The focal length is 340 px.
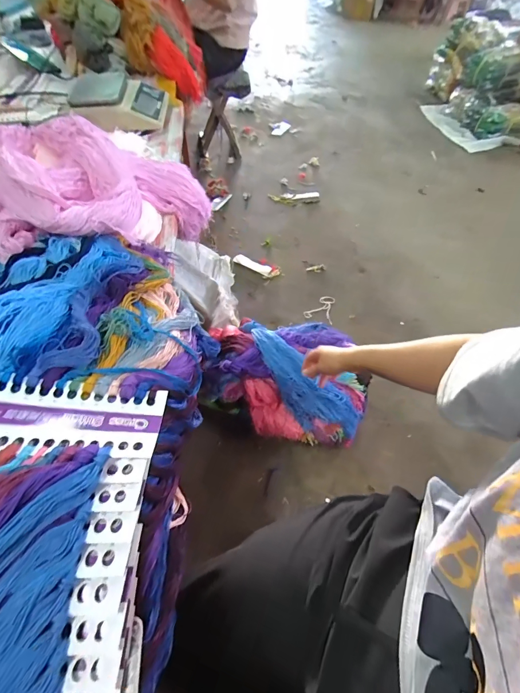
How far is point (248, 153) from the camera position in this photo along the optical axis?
2254mm

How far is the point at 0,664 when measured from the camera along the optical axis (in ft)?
0.756

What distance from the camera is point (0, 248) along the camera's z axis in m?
0.477

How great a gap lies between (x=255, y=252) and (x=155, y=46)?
0.821 metres

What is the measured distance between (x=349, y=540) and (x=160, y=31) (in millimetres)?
1455

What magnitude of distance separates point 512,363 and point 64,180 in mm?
652

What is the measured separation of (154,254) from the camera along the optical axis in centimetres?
58.0

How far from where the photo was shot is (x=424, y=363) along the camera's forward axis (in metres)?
0.485

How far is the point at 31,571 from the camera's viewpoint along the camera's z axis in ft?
0.837

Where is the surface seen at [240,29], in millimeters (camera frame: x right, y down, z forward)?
(-93, -1531, 1648)

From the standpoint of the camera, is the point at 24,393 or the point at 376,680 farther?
the point at 24,393

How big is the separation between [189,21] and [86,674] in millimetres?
2264

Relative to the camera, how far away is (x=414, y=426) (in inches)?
43.38

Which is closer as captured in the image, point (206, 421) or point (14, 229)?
point (14, 229)

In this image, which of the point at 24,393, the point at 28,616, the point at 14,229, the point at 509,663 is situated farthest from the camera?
the point at 14,229

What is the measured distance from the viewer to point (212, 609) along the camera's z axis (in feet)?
1.382

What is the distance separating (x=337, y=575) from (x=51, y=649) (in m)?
0.267

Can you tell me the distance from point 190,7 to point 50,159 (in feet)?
4.378

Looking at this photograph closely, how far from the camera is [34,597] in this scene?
0.249 metres

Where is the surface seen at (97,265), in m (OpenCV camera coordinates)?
(-0.226, -0.112, 0.473)

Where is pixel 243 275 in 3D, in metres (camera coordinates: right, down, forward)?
(-0.072, -0.311, 1.499)

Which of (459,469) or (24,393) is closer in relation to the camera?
(24,393)

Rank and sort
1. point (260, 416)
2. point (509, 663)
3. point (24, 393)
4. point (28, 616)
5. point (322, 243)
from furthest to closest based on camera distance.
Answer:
point (322, 243), point (260, 416), point (24, 393), point (28, 616), point (509, 663)
